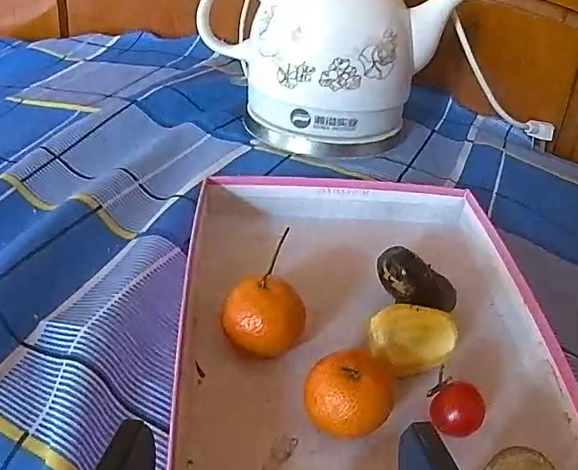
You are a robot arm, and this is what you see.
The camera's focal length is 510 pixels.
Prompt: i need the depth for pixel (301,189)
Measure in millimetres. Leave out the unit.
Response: 346

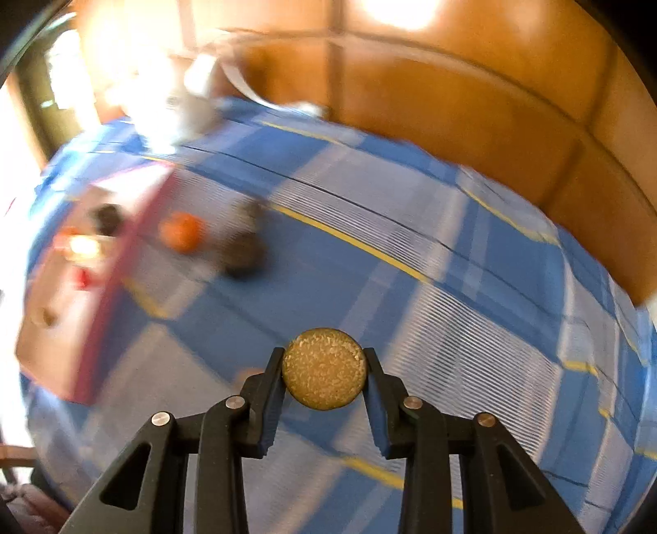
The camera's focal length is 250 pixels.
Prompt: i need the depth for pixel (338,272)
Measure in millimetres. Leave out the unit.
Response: 213

